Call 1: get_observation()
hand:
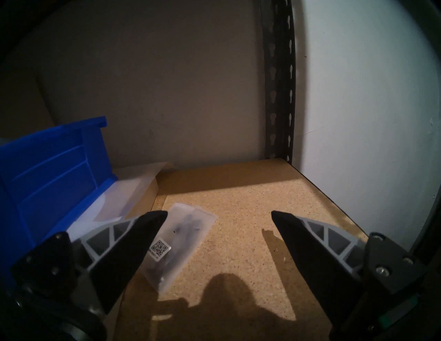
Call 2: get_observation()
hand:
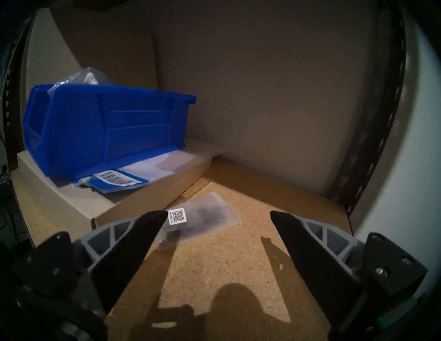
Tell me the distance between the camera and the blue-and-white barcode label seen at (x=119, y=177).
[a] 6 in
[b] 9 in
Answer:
[a]
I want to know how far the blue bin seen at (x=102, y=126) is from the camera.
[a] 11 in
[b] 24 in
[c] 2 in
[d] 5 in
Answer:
[d]
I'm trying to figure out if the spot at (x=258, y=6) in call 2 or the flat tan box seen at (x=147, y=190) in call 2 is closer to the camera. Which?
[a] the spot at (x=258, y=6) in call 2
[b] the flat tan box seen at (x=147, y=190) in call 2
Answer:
[b]
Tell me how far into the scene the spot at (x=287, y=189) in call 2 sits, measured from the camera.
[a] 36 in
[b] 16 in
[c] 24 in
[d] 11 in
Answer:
[d]
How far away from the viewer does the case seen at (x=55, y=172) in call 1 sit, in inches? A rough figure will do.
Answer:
4 in
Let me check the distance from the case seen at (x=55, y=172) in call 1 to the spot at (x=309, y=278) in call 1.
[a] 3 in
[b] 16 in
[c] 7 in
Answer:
[c]
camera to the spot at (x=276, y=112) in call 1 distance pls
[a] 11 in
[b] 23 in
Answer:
[a]
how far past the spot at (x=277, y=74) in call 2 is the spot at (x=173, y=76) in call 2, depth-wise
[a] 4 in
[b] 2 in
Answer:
[a]
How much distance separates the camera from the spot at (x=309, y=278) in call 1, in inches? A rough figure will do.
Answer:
3 in
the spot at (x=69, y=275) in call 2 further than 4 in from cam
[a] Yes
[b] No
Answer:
[b]
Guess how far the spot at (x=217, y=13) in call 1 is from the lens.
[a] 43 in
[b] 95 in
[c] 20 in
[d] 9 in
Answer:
[d]
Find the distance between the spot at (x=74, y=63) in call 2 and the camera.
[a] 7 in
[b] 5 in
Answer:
[a]
